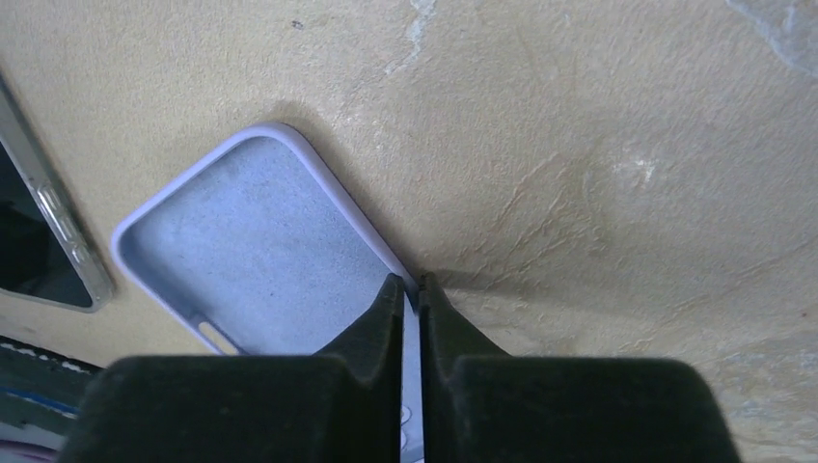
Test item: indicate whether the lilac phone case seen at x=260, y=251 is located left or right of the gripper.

left

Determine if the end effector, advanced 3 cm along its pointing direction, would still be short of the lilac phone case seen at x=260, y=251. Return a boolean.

False

